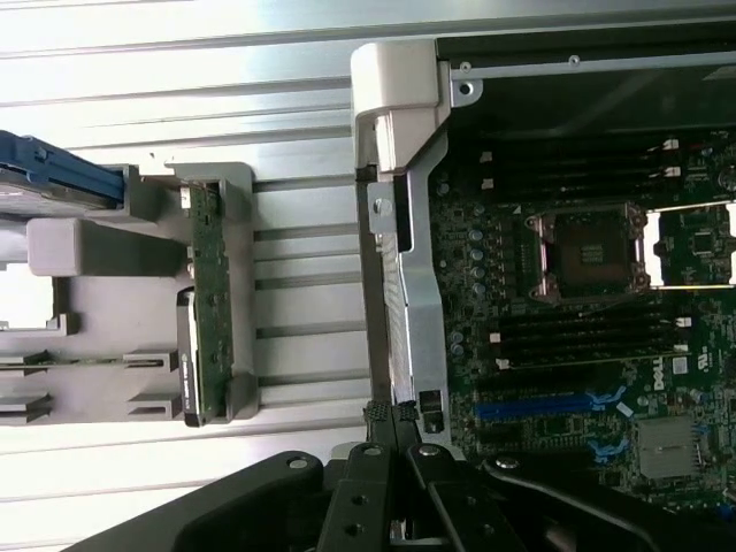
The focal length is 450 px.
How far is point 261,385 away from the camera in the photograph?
1.220 feet

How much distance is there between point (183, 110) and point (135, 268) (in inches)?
5.95

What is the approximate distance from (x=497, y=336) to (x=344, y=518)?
0.28 m

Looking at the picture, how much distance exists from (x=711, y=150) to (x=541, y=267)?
0.17 meters

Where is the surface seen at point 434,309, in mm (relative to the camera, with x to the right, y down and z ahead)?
(30, 13, 203)

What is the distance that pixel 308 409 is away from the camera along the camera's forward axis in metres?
0.37

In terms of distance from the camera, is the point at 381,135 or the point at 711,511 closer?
the point at 381,135

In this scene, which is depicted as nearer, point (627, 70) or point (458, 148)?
point (627, 70)

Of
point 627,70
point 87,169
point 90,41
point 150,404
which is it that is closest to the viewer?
point 627,70

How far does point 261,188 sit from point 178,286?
10.4 centimetres

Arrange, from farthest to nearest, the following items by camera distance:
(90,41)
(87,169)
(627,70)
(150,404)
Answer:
(90,41)
(150,404)
(87,169)
(627,70)

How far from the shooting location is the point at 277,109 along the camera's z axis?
36.8 centimetres

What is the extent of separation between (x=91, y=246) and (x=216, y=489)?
194 millimetres

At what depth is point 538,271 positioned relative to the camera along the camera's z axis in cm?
35.3

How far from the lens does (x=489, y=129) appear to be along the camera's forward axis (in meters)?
0.32

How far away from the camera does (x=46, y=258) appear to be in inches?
8.76

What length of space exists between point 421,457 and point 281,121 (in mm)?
323

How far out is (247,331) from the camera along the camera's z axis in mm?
367

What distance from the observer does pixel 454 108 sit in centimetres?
20.6

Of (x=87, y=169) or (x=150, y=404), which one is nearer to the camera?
(x=87, y=169)

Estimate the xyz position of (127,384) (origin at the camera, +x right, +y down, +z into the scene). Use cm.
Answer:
(-19.4, 8.3, 36.4)

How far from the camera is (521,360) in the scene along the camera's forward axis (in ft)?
1.12

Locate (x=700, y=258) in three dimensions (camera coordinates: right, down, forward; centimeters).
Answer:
(26.7, -1.9, 35.7)
